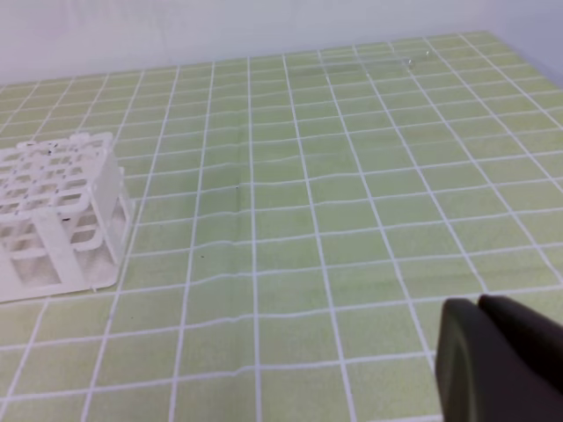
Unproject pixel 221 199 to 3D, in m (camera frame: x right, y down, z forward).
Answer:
(-0.042, -0.023, 0.441)

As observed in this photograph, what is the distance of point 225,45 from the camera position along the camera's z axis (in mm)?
731

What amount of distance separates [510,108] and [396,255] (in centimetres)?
26.1

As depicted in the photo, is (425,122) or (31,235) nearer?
(31,235)

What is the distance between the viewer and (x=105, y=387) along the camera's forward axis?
29.4cm

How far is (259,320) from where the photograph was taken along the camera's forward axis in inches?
12.78

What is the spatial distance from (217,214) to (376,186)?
13.0 centimetres

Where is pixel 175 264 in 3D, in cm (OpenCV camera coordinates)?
(-6.8, 2.7, 37.7)

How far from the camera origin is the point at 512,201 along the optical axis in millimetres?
401

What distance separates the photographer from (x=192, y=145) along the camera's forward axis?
526mm

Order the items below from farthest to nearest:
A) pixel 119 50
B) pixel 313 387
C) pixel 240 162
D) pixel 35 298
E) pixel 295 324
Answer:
pixel 119 50
pixel 240 162
pixel 35 298
pixel 295 324
pixel 313 387

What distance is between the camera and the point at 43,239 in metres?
0.328

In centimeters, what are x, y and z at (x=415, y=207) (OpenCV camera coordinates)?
(10.9, -1.5, 40.7)

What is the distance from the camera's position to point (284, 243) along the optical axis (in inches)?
15.11

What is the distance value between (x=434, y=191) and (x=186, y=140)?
0.818 ft

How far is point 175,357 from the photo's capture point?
30.6cm

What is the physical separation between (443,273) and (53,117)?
18.88 inches

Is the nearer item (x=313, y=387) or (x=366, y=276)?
(x=313, y=387)

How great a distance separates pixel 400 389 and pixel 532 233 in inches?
6.57

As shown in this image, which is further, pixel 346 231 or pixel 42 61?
pixel 42 61

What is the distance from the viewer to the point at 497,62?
24.73 inches

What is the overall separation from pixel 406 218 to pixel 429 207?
0.073ft

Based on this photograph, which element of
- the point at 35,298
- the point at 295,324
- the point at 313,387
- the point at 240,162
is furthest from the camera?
the point at 240,162
